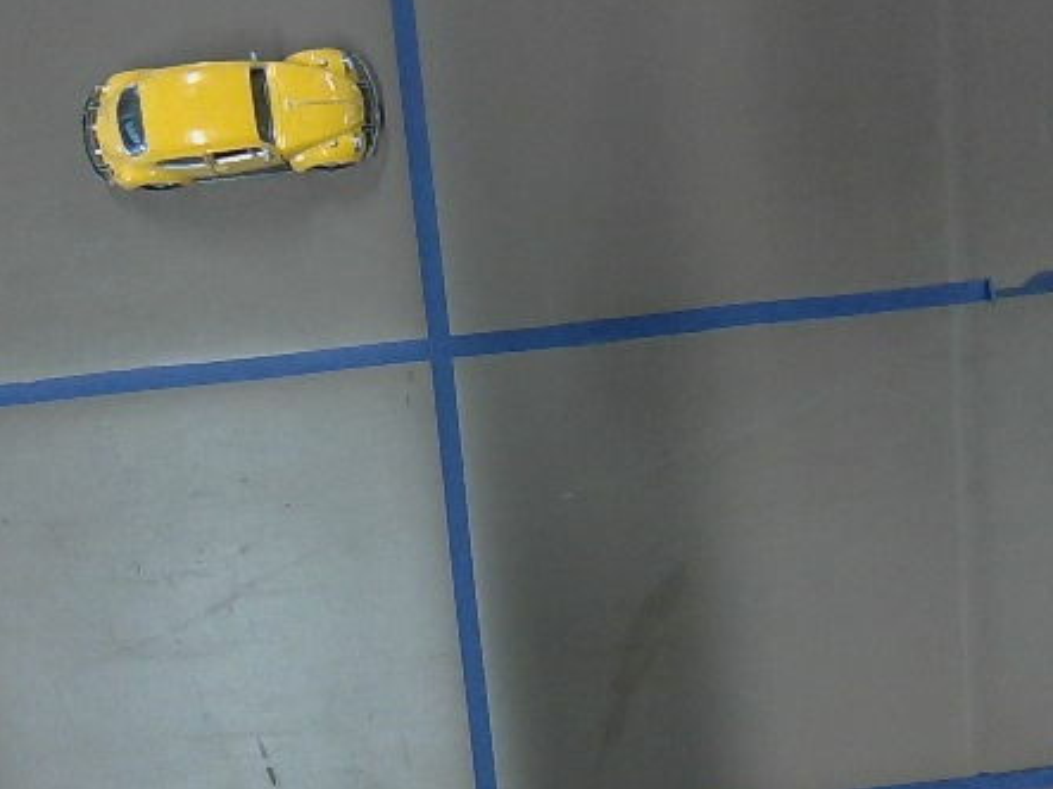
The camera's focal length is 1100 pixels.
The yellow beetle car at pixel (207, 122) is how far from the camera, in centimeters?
Roughly 45.5 centimeters from the viewpoint.
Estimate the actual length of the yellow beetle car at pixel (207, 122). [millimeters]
129 millimeters end to end.
